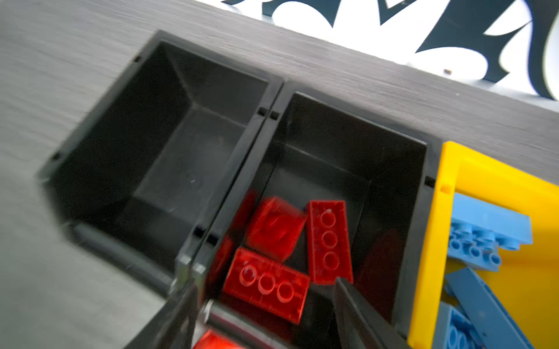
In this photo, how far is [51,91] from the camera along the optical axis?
250mm

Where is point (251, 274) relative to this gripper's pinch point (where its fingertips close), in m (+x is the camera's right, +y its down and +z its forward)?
(-0.012, 0.023, 0.063)

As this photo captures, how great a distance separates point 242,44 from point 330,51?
12.4 cm

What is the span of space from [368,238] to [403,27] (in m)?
0.282

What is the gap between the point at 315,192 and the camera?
20.3 centimetres

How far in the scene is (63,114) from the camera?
0.785 ft

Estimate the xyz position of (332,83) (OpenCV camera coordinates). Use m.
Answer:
(0.084, -0.112, 0.254)

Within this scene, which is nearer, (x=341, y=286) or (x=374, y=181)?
(x=341, y=286)

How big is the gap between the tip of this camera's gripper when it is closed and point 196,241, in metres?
0.048

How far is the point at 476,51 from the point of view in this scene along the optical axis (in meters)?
0.260

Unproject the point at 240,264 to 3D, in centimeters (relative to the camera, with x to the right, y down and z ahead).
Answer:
(-2.2, 6.7, 15.9)

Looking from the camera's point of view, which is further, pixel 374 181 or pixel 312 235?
pixel 374 181

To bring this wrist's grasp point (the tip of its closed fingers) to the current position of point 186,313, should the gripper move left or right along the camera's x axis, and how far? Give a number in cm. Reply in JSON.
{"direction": "left", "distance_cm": 2.8}

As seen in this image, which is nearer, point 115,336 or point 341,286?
point 341,286

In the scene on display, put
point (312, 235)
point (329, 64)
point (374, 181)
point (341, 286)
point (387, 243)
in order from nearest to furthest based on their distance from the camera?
point (341, 286) → point (387, 243) → point (312, 235) → point (374, 181) → point (329, 64)

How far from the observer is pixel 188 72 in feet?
0.620

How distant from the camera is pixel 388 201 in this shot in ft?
0.511

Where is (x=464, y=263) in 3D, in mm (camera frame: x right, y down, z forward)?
(175, 72, 173)

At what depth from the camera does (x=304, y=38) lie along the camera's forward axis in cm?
27.8

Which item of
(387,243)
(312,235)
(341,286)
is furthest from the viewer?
(312,235)

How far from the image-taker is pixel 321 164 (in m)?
0.213

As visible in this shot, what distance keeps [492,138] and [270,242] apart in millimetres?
287

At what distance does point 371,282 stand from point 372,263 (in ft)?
0.043

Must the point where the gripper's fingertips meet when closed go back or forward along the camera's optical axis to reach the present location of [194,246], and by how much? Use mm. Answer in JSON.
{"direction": "forward", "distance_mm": 20}

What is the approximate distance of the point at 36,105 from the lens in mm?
243

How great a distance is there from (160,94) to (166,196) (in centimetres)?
9.5

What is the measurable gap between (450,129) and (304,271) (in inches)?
9.29
